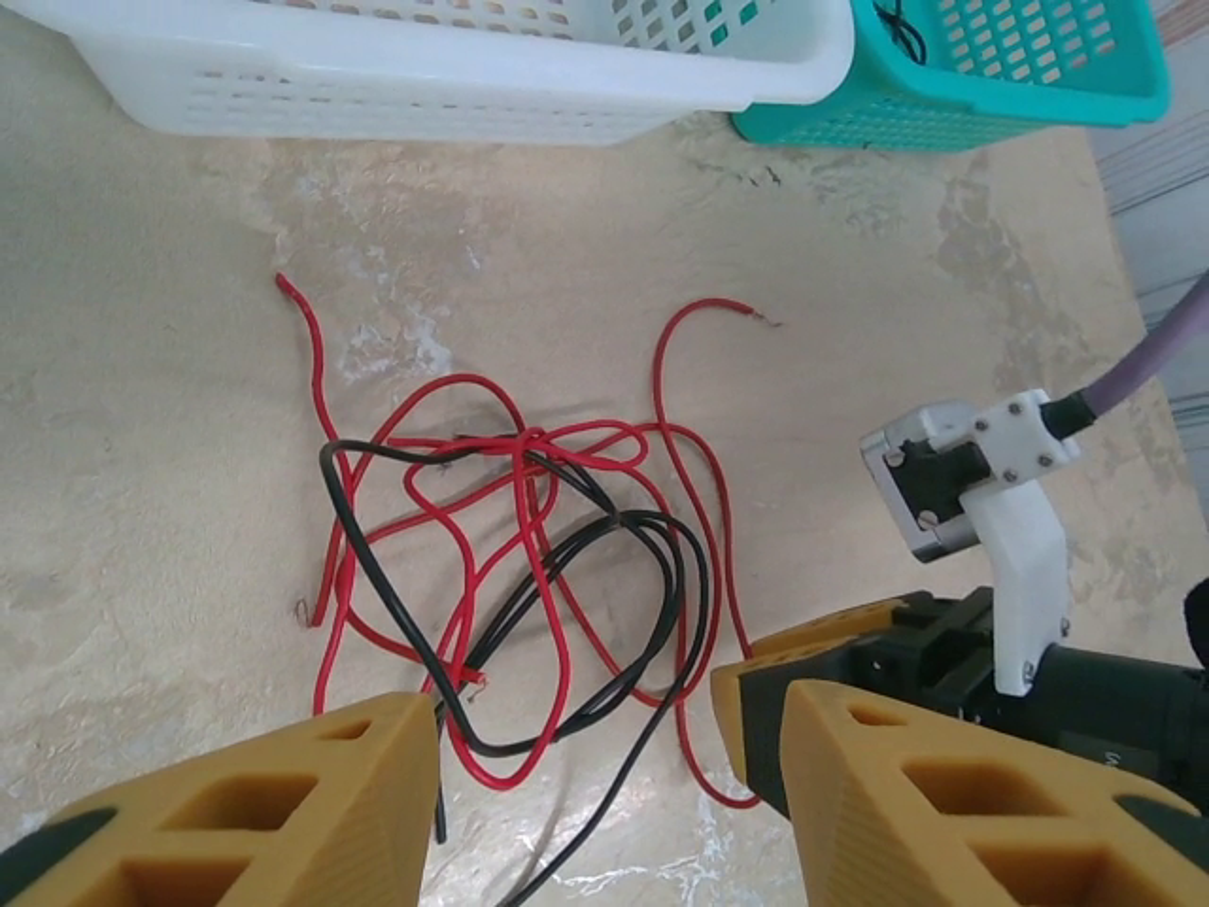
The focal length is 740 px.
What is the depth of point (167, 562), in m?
0.220
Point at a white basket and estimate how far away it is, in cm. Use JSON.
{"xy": [510, 55], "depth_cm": 18.6}
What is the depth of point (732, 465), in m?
0.336
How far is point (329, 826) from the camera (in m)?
0.061
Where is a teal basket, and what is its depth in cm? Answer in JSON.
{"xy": [1009, 61], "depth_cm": 44.4}
